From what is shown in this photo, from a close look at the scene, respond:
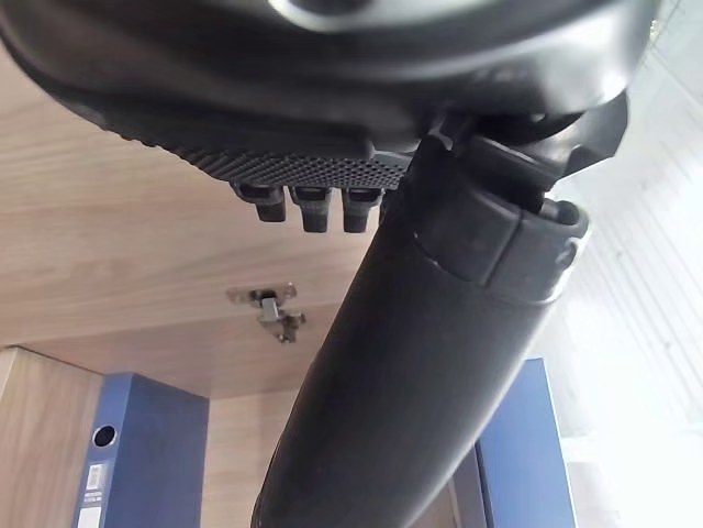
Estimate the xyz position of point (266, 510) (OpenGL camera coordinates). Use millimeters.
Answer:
(-23, -54, -78)

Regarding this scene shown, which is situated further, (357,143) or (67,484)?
(67,484)

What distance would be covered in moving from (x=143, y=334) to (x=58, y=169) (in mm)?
181

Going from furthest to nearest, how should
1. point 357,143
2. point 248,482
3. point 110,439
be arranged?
point 248,482 → point 110,439 → point 357,143

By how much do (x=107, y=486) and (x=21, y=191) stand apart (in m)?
0.349

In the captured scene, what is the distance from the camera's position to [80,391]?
1.271ft

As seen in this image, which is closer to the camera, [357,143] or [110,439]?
[357,143]

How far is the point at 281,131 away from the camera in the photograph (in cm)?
4.9

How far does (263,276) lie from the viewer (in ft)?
0.893

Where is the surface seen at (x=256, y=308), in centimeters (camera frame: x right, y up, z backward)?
(-10.0, -2.5, -30.4)

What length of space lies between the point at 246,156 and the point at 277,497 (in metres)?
0.073

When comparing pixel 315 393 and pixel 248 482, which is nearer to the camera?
pixel 315 393

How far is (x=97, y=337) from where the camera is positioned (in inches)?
12.50

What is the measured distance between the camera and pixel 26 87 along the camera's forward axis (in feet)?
0.509

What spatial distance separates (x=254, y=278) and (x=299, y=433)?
22.7cm

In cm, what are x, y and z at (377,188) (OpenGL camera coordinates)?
(0.4, 3.0, -10.7)

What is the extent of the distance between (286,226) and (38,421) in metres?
0.352

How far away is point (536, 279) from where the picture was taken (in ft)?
0.155

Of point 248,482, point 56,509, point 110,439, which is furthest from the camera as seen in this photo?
point 248,482

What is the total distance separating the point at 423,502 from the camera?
0.062 m

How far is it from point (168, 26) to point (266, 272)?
0.244m

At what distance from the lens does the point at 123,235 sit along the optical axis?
0.749ft

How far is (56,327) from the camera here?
0.296 meters
